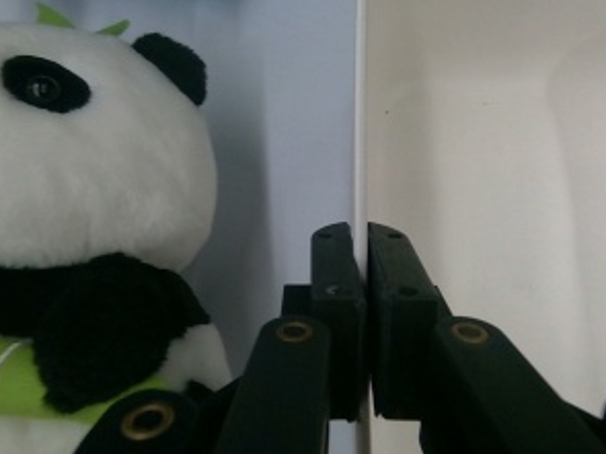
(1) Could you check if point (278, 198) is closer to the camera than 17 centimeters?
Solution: No.
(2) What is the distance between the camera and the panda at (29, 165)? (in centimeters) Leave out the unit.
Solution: 13.7
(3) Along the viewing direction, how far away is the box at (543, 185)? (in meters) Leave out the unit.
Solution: 0.227
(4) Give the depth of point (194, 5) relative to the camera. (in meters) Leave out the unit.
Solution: 0.267
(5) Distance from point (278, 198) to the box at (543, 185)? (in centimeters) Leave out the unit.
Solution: 13.8
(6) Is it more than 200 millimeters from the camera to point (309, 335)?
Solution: No.
